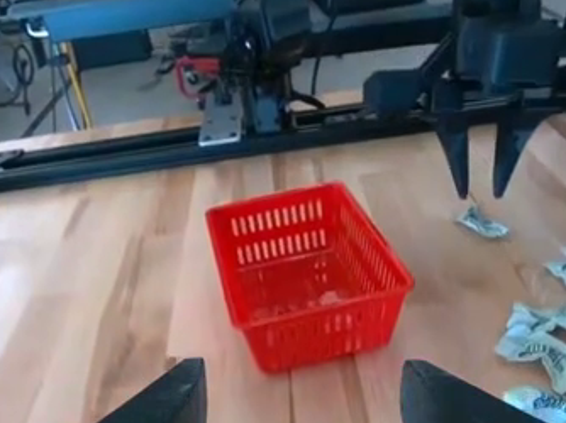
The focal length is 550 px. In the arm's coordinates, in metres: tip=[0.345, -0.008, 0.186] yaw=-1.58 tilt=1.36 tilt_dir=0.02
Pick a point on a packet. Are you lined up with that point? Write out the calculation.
Packet: at (483, 224)
Spot straight below the gripper: below the image
Offset right in the image ~ 0.162 m
Offset up in the image ~ 0.335 m
Image right, in the arm's axes = (cos(yaw), sin(yaw)) = (cos(-1.58), sin(-1.58)) = (-0.009, -1.000)
Image up, in the arm's axes = (-sin(yaw), cos(yaw)) = (1.000, -0.009)
Move = offset right * image right + offset up * image up = 0.162 * (-0.009, -1.000) + 0.335 * (1.000, -0.009) = (0.334, -0.165) m
New position = tip + move = (0.345, -0.008) + (0.334, -0.165) = (0.679, -0.173) m
Length of the move = sqrt(0.334**2 + (-0.165)**2) = 0.373 m
Lined up (within 0.02 m)? 0.373 >= 0.02, so no
